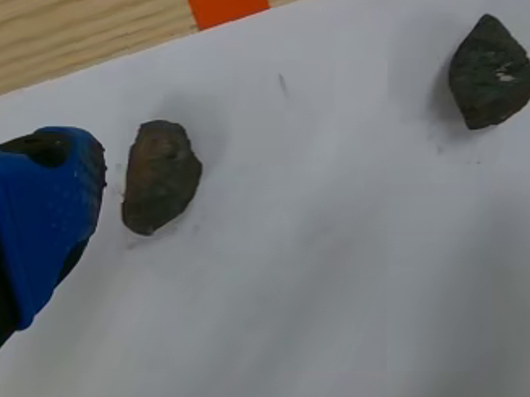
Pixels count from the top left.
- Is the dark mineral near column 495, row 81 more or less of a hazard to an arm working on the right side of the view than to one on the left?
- more
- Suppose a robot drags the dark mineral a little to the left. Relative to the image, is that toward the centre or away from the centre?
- toward the centre
